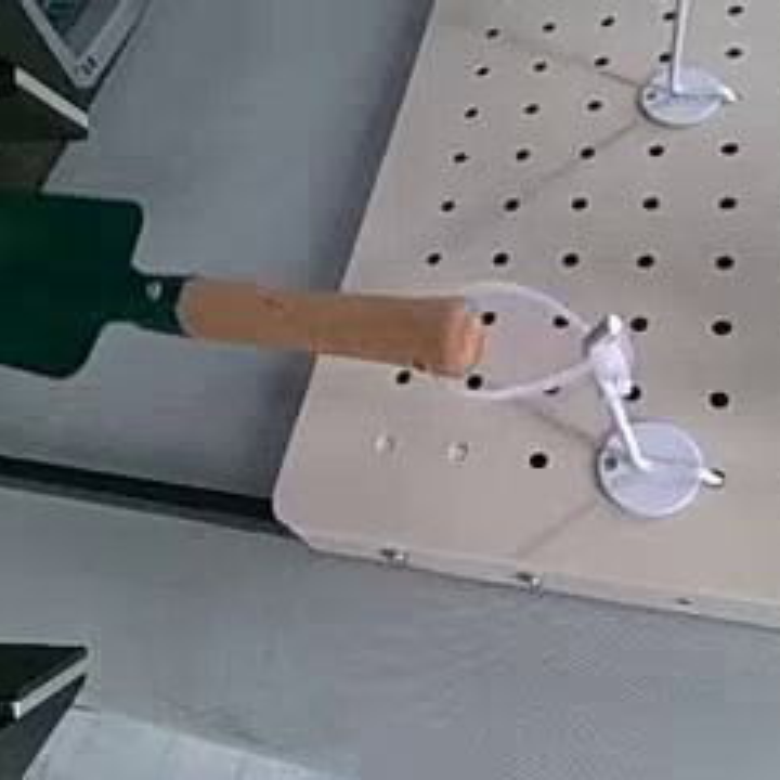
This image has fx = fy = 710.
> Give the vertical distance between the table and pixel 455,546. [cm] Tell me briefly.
Its height is 3.2 cm.
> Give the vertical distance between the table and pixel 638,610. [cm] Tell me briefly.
Its height is 0.0 cm.
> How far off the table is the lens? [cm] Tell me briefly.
It's 26.3 cm up.
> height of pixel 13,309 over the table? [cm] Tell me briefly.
Its height is 11.8 cm.
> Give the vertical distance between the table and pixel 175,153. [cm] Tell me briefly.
It's 0.0 cm up.
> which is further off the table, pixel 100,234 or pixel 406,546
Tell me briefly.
Pixel 100,234 is higher.
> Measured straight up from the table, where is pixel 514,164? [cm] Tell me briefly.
Its height is 3.0 cm.
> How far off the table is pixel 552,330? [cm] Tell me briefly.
Its height is 3.1 cm.
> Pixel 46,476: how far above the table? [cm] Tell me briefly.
Its height is 2.2 cm.
